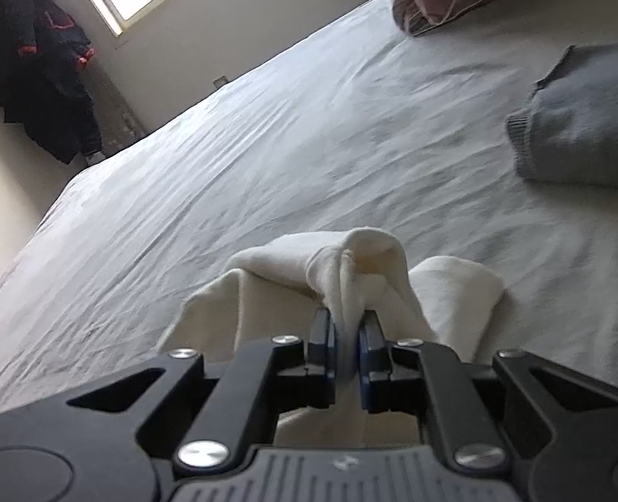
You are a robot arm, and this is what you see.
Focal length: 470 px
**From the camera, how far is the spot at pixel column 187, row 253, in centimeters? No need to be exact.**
61 cm

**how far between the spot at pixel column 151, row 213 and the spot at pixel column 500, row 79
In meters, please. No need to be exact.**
0.65 m

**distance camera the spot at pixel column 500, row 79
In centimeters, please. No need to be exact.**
47 cm

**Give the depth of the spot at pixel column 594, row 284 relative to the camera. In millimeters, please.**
243 mm

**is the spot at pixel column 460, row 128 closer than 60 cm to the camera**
Yes

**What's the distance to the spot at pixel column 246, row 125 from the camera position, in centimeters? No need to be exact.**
93 cm

